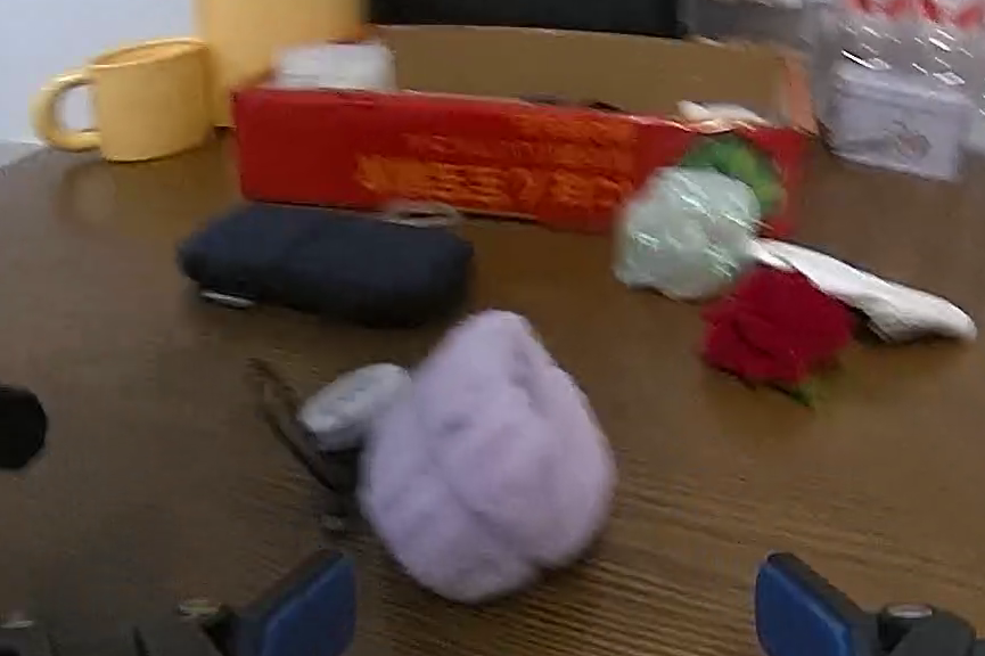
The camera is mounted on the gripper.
**Question:** If you faced the camera, which of your ears, right or left, would be nearer to the yellow mug? Format: JSON
**Answer:** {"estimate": "right"}

**Question:** Was the camera aimed too far right to have the yellow mug centred? Format: JSON
**Answer:** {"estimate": "yes"}

